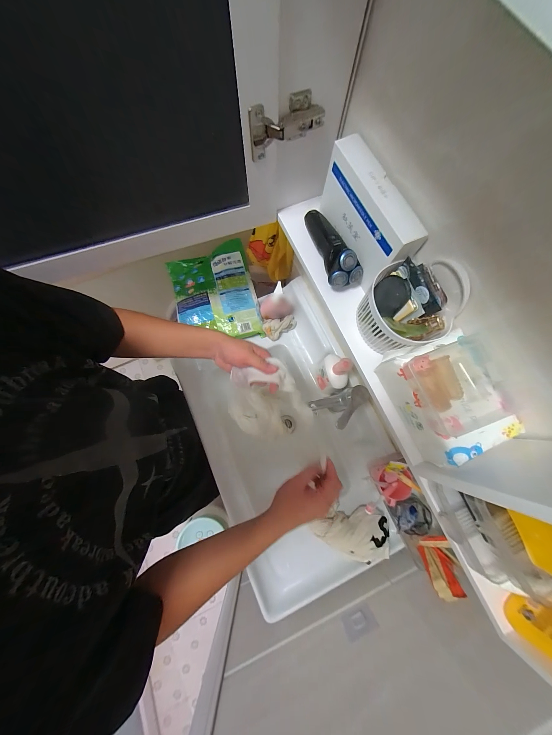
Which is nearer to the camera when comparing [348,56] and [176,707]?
[348,56]

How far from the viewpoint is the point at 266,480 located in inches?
29.33

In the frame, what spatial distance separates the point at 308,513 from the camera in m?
0.39

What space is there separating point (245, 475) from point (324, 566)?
12.44 inches

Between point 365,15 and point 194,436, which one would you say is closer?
point 365,15

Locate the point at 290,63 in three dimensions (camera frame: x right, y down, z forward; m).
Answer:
(0.017, -0.360, 0.277)

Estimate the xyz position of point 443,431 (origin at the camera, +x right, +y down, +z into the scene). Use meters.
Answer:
(0.199, 0.077, 0.280)

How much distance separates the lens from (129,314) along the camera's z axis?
1.378ft

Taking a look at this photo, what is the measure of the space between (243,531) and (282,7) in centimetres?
62.0

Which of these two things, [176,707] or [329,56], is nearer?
[329,56]

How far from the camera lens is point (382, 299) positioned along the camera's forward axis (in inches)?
13.32

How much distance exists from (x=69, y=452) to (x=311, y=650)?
2.021ft

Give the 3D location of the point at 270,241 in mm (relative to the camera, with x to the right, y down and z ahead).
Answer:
(-17, -376, 699)

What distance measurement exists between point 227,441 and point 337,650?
0.54 m

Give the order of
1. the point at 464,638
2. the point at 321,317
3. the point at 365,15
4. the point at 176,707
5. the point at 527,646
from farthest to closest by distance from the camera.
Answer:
the point at 176,707
the point at 321,317
the point at 464,638
the point at 527,646
the point at 365,15

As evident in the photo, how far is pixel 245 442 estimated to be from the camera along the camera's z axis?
0.80m

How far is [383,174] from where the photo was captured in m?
0.32

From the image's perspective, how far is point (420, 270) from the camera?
1.002 ft

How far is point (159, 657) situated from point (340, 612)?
4.276 feet

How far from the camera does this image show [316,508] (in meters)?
0.39

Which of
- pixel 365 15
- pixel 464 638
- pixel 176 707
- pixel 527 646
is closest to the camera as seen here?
pixel 365 15

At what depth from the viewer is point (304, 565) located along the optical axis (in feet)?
2.00

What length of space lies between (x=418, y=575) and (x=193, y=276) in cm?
100.4
